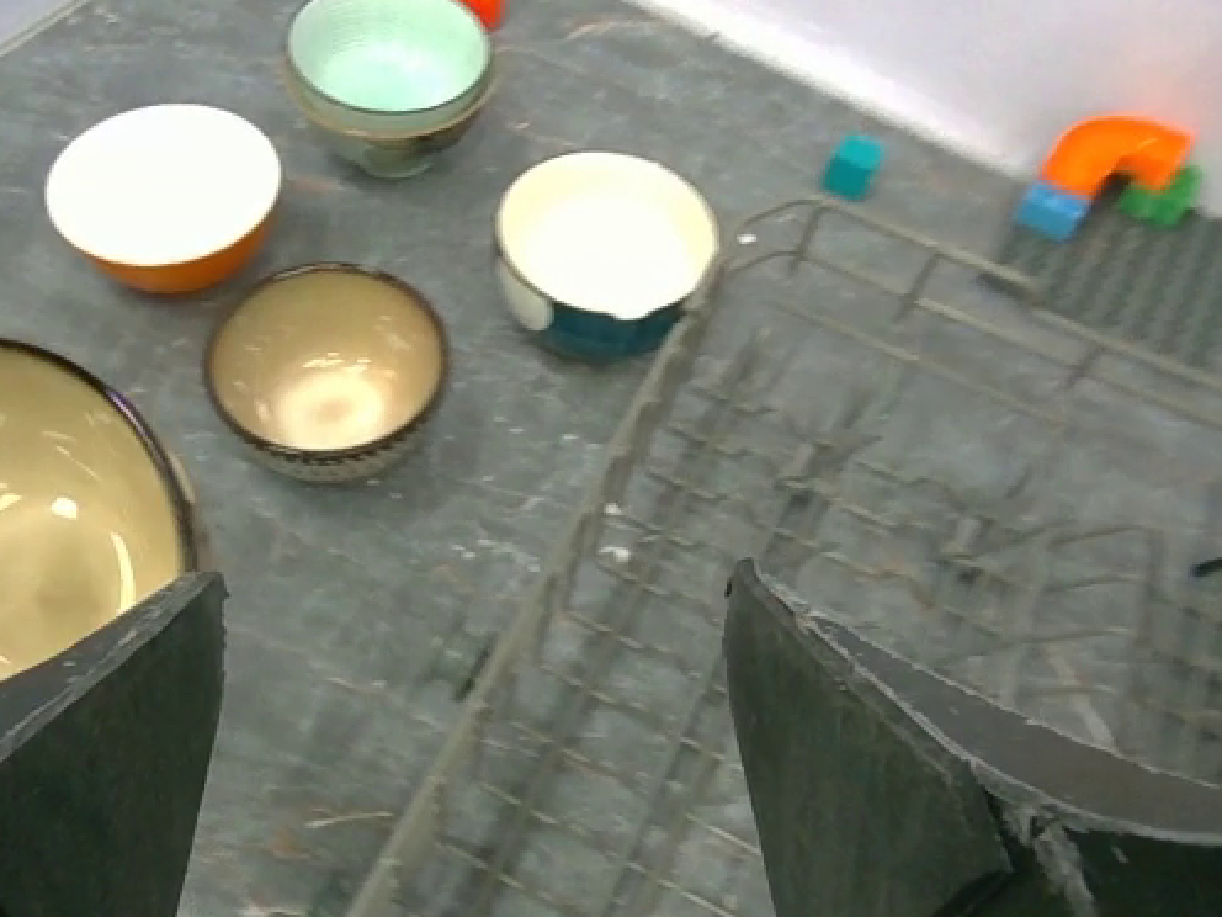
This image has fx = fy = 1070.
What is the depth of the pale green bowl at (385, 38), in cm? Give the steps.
Actual size: about 10.8 cm
Opposite edges: (289, 57), (489, 57)
Size in the image = 489 - 289 = 200 px
Distance from the camera = focal length * actual size / size in the image = 1070 * 10.8 / 200 = 57.8 cm
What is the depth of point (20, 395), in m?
0.292
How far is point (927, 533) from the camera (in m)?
0.516
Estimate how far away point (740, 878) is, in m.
0.428
